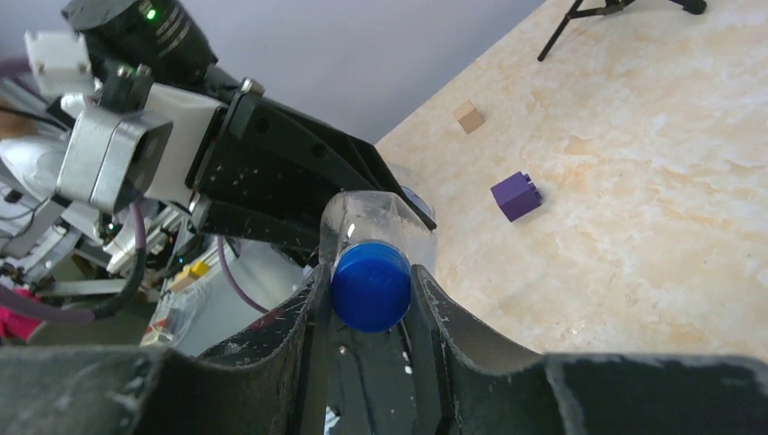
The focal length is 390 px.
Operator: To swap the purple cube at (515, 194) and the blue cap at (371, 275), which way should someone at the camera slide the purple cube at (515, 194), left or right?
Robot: Left.
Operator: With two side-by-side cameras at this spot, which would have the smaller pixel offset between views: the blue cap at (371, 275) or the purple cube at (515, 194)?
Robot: The purple cube.
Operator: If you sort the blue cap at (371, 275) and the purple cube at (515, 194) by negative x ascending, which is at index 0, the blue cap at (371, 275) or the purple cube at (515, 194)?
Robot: The purple cube.
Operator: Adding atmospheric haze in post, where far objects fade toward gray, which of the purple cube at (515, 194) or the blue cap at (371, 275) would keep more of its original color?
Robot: The blue cap.
